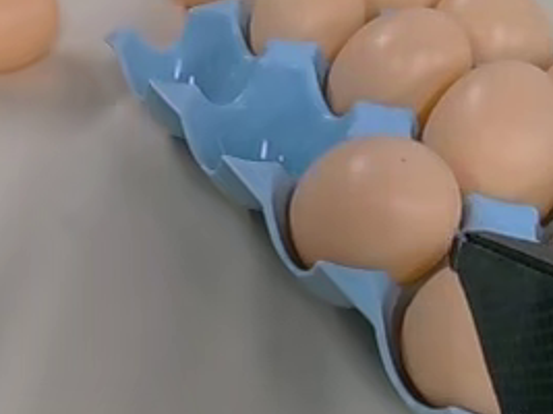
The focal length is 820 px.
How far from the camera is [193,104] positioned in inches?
9.67

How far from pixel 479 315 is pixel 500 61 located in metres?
0.158

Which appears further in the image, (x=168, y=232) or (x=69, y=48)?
(x=69, y=48)

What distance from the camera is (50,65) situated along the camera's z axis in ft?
1.019

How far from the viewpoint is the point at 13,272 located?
0.227 meters

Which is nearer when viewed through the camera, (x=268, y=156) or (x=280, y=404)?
(x=280, y=404)

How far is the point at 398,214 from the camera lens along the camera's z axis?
0.205 metres

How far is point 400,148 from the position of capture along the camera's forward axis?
215 mm

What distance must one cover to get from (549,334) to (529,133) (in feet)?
0.493

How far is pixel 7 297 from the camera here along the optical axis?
0.220 m

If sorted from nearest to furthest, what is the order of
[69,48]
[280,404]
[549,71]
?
[280,404]
[549,71]
[69,48]

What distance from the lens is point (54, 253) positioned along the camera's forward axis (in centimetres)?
23.5

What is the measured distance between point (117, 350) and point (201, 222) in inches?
2.23

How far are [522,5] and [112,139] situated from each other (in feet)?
0.470

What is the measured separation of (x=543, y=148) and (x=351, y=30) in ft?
0.286

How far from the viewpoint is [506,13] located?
0.280 metres

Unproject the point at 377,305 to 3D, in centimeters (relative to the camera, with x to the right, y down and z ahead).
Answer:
(2.3, 2.3, 19.8)

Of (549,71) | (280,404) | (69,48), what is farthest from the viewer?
(69,48)

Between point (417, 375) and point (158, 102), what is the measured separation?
0.120 metres

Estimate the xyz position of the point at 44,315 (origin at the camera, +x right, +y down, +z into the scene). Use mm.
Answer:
(-63, 30, 217)

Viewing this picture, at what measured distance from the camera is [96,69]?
12.26 inches

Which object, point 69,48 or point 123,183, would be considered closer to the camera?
point 123,183

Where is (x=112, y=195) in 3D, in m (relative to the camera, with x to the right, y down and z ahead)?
(-0.052, -0.004, 0.257)
